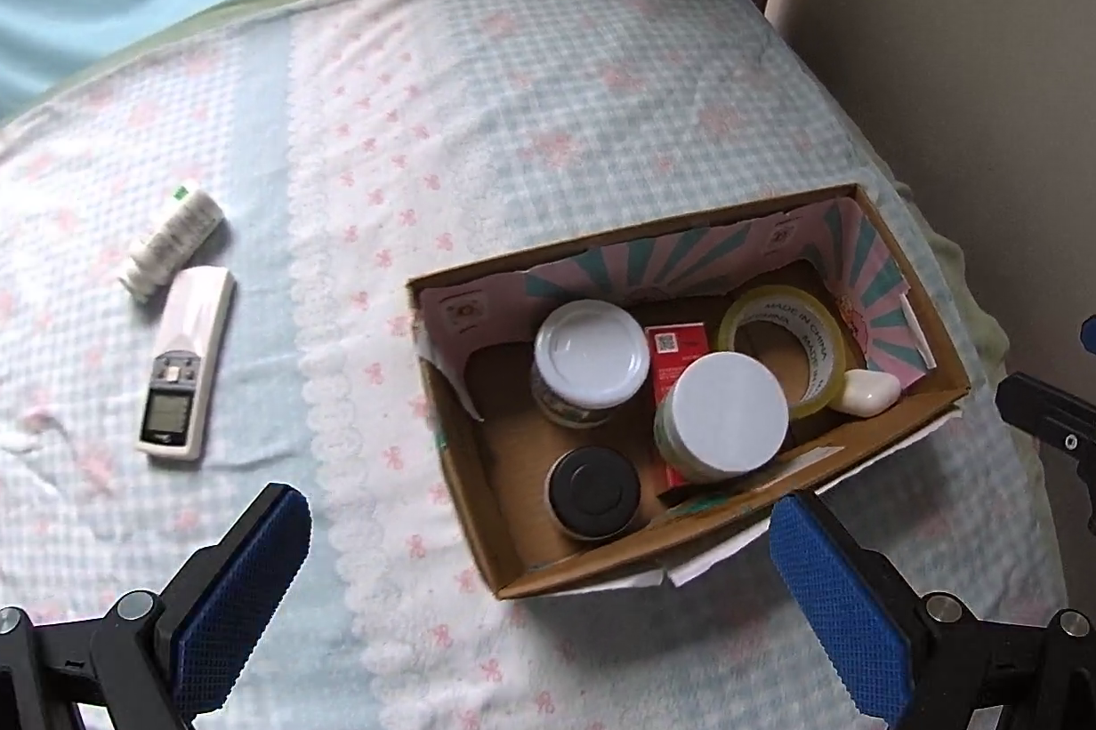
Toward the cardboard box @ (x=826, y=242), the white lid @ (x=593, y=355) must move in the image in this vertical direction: up.
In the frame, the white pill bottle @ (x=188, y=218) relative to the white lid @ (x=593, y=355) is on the left.
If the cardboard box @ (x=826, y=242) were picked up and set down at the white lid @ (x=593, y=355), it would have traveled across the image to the left.
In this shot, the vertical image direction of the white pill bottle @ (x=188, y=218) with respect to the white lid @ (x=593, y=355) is up.
